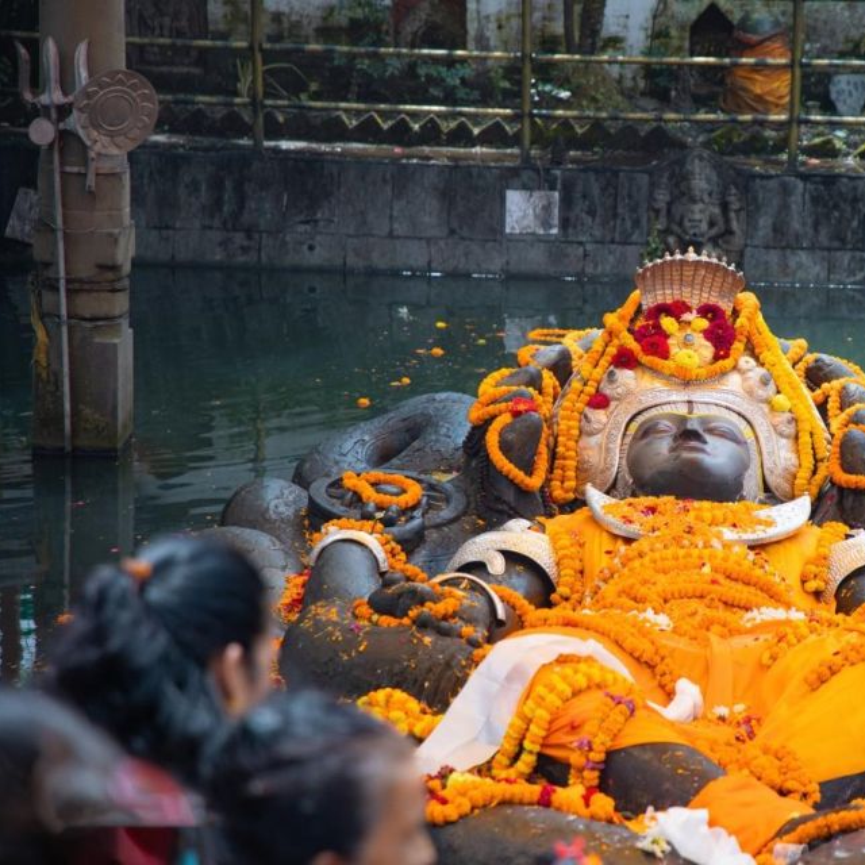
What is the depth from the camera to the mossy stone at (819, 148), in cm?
1528.1
